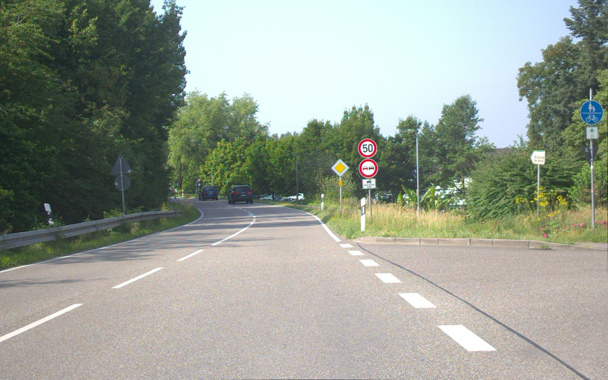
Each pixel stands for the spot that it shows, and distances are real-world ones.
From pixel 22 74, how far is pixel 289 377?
42.5m

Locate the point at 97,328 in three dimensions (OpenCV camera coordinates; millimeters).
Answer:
(-2095, 1451, 11104)

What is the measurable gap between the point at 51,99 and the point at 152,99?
2468 cm

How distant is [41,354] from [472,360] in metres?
3.69

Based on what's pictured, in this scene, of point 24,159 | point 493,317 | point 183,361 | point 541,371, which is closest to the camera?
point 541,371

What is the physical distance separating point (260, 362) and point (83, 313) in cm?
448

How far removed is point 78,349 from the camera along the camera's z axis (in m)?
9.86

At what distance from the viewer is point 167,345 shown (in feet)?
32.1

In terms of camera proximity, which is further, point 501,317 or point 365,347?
point 501,317

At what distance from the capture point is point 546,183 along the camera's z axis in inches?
1448

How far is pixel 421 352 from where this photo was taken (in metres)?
8.97

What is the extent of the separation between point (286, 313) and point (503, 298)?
2.69 m

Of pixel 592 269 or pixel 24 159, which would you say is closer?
pixel 592 269

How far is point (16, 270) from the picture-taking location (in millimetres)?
20621

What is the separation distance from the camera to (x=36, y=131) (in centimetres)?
4486

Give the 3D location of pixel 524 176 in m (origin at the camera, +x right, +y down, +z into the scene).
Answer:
(7.64, -0.32, 37.22)

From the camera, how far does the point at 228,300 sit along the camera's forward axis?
43.9 feet

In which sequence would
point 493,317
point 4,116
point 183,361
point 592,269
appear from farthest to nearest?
point 4,116 → point 592,269 → point 493,317 → point 183,361

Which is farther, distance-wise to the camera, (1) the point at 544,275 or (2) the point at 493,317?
(1) the point at 544,275

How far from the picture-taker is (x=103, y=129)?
56713mm

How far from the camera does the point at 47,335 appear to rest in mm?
10647

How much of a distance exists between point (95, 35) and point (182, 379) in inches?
2326

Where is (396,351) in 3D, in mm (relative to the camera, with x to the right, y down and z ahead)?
(787, 1363, 8994)
